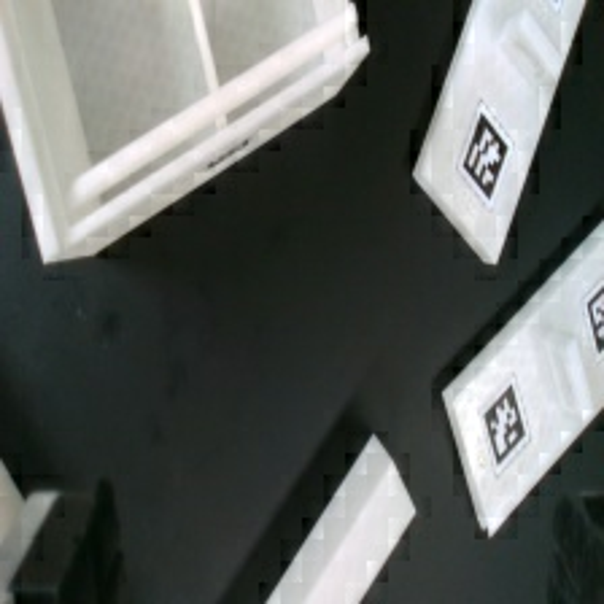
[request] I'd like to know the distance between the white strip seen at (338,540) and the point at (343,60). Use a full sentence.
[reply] The 3D distance between the white strip seen at (338,540) and the point at (343,60) comes to 131mm.
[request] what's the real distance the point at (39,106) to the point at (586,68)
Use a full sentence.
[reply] A straight line from the point at (39,106) to the point at (586,68) would be 292mm long.
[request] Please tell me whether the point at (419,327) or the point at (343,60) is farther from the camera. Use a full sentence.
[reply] Given the point at (419,327) and the point at (343,60), the farther one from the lens is the point at (419,327).
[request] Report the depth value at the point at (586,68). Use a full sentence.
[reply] The camera sees the point at (586,68) at a depth of 261mm.
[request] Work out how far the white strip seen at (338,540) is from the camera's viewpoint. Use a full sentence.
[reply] The range from the camera to the white strip seen at (338,540) is 216mm.
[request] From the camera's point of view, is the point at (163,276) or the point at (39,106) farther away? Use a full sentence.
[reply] From the camera's viewpoint, the farther of the point at (39,106) and the point at (163,276) is the point at (163,276).
